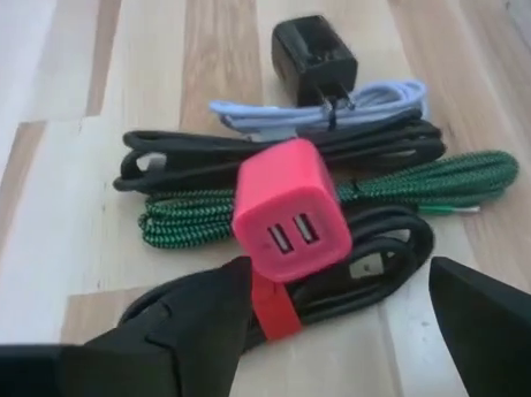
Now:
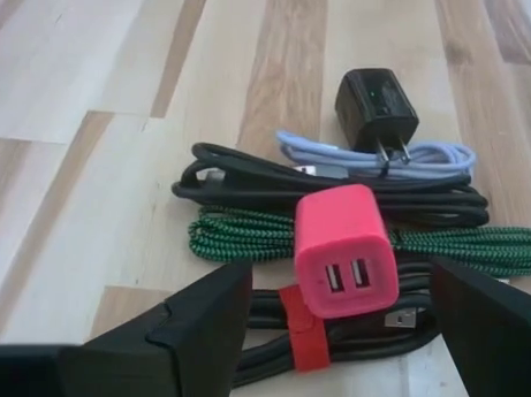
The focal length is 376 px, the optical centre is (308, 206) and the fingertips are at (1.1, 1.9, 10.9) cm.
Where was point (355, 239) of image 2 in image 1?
[291, 194]
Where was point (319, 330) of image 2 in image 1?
[282, 296]
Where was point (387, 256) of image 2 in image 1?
[330, 205]
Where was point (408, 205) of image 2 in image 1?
[360, 151]
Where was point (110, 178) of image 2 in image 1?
[54, 188]
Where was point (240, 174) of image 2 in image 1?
[180, 155]
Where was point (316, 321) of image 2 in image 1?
[276, 287]
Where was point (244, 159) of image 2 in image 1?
[181, 138]
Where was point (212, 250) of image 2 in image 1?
[166, 238]
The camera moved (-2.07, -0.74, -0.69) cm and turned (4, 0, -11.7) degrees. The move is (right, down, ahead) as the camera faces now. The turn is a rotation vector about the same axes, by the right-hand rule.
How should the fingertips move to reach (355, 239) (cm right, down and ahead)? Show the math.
In image 1: (291, 194)
Lens distortion: small
Without the rotation = (291, 194) rotated by (-4, 0, 11.7) degrees = (291, 217)
Disparity in x = 291 - 355 = -64 px
Pixels from centre = 291 - 308 = -17 px
Depth = (focal length * move right - pixels from centre * move ahead) / disparity = (376 * (-2.07) - (-17) * (-0.69)) / (-64) = (-778.32 - 11.73) / (-64) = -790.05 / (-64) = 12.3 cm
Right of the camera = (x - centre x) * depth / focal length = (355 - 308) * 12.3 / 376 = 1.5 cm
Down from the camera = (y - centre y) * depth / focal length = (239 - 206) * 12.3 / 376 = 1.1 cm
Offset = (right, down, depth) - fingertips = (1.5, 1.1, 12.3) - (1.1, 1.9, 10.9) = (0.4, -0.8, 1.4) cm
Would the fingertips close on that exact spot? no
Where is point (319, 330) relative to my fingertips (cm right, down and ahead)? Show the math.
In image 1: (282, 296)
Lens distortion: small
Without the rotation = (282, 296) rotated by (-4, 0, 11.7) degrees = (261, 317)
Disparity in x = 261 - 319 = -58 px
Pixels from centre = 261 - 308 = -47 px
Depth = (focal length * move right - pixels from centre * move ahead) / disparity = (376 * (-2.07) - (-47) * (-0.69)) / (-58) = (-778.32 - 32.43) / (-58) = -810.75 / (-58) = 14.0 cm
Right of the camera = (x - centre x) * depth / focal length = (319 - 308) * 14.0 / 376 = 0.4 cm
Down from the camera = (y - centre y) * depth / focal length = (330 - 206) * 14.0 / 376 = 4.6 cm
Offset = (right, down, depth) - fingertips = (0.4, 4.6, 14.0) - (1.1, 1.9, 10.9) = (-0.7, 2.7, 3.1) cm
Would the fingertips close on that exact spot? no
